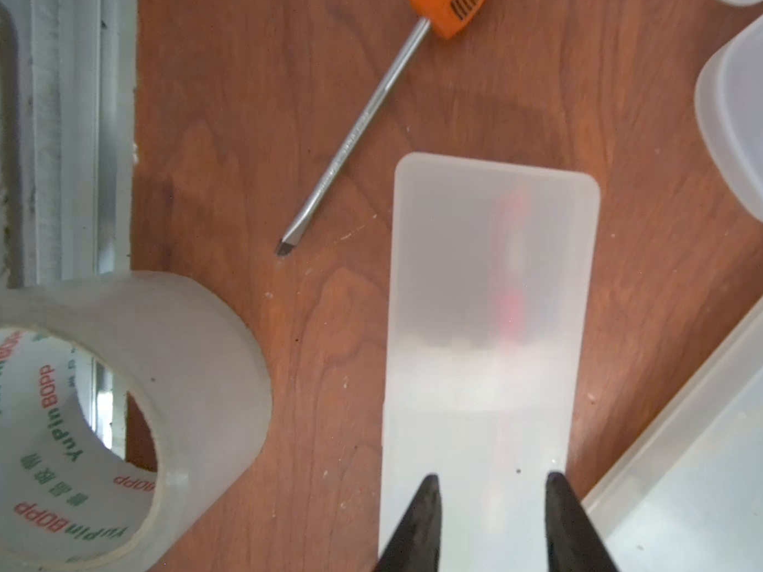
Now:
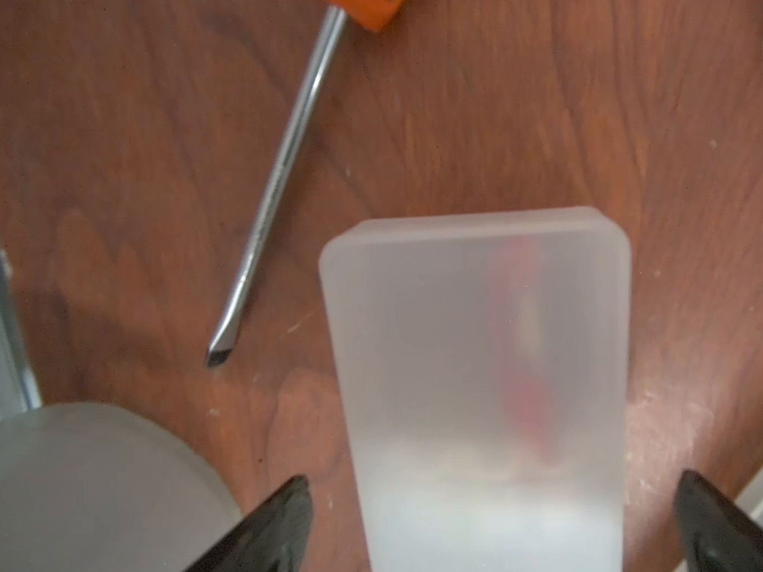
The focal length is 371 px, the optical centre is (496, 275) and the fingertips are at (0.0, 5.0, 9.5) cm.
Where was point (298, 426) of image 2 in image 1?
[333, 316]
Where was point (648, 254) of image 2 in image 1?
[607, 220]
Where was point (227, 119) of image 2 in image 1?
[329, 77]
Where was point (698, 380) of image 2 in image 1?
[634, 321]
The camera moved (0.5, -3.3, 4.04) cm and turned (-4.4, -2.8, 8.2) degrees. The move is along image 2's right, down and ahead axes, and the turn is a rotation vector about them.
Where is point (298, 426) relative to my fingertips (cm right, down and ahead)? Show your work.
Match in image 1: (333, 316)
Lens distortion: small
Without the rotation = (333, 316) rotated by (4.4, 2.8, -8.2) degrees = (361, 308)
Disparity in y = 308 − 426 = -118 px
Pixels from centre = 308 − 275 = 33 px
Depth = (focal length × move down − pixels from centre × move ahead) / disparity = (371 × (-3.3) − 33 × 4.04) / (-118) = (-1224.3 − 133.32) / (-118) = -1357.62 / (-118) = 11.5 cm
Right of the camera ≈ -6.2 cm
Down from the camera ≈ 4.4 cm
From the fingertips = (right, down, depth) − fingertips = (-6.2, 4.4, 11.5) − (0.0, 5.0, 9.5) = (-6.2, -0.6, 2.0) cm
Between the fingers? no
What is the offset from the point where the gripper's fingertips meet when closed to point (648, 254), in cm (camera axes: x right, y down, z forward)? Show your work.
Match in image 1: (607, 220)
Lens distortion: small
Without the rotation = (607, 220) rotated by (4.4, 2.8, -8.2) degrees = (618, 172)
Disparity in y = 172 − 254 = -82 px
Pixels from centre = 172 − 275 = -103 px
Depth = (focal length × move down − pixels from centre × move ahead) / disparity = (371 × (-3.3) − (-103) × 4.04) / (-82) = (-1224.3 − (-416.12)) / (-82) = -808.18 / (-82) = 9.9 cm
Right of the camera = (x − centre x) × depth / focal length = (648 − 496) × 9.9 / 371 = 4.1 cm
Down from the camera = (y − centre y) × depth / focal length = (254 − 275) × 9.9 / 371 = -0.6 cm
From the fingertips = (right, down, depth) − fingertips = (4.1, -0.6, 9.9) − (0.0, 5.0, 9.5) = (4.1, -5.6, 0.4) cm
Between the fingers? no
